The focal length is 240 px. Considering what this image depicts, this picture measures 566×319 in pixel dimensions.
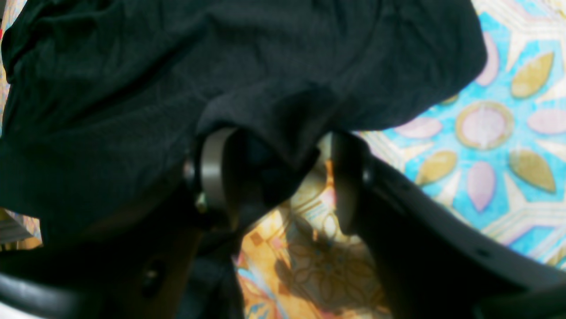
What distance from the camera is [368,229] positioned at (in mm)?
83

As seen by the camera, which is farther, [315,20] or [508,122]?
[315,20]

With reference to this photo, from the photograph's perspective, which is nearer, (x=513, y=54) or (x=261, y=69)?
(x=513, y=54)

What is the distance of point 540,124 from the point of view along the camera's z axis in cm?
8.1

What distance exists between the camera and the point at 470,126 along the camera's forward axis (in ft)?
0.30

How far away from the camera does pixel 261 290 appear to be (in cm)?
15.1

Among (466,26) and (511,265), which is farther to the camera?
(466,26)

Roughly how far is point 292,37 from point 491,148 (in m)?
0.09

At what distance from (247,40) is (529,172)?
5.19 inches

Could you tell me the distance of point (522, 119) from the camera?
0.08m

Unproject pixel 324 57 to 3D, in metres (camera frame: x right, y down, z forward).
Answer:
(0.019, -0.046, 0.109)

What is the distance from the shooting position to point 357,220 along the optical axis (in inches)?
3.44

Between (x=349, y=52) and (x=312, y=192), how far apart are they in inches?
2.65

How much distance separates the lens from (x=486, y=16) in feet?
0.28

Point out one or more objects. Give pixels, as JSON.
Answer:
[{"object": "black cloth", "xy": [247, 88]}]

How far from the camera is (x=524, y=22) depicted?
8.1 centimetres

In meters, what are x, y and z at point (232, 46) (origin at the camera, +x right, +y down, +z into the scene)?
(-0.028, -0.062, 0.134)

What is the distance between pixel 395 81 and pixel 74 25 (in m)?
0.28
